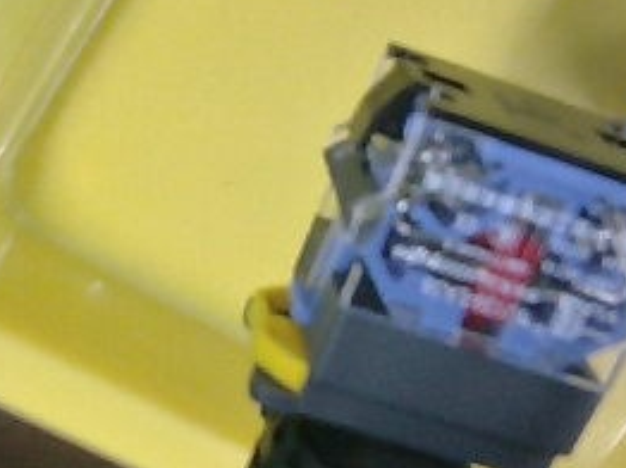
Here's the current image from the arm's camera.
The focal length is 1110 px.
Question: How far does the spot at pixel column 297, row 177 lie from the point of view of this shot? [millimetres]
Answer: Roughly 238 mm

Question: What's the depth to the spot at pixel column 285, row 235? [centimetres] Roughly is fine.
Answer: Roughly 24 cm

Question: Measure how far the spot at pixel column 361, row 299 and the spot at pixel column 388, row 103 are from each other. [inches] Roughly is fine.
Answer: Roughly 1 in

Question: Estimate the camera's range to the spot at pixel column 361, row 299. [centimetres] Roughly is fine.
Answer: Roughly 13 cm

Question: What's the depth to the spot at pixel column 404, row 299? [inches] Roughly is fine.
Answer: Roughly 5 in

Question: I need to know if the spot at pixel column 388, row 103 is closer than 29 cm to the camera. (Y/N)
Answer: Y

